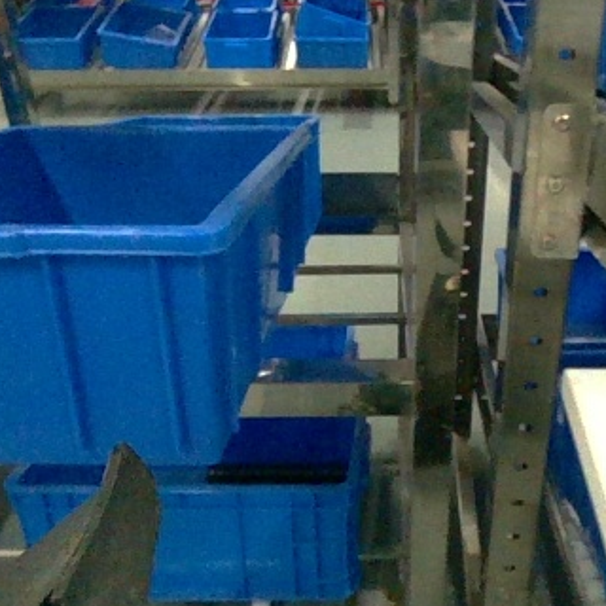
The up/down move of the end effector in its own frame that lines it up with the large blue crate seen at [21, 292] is 6 inches down.
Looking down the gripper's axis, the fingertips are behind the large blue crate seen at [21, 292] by 13 inches.
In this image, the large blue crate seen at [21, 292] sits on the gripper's left.
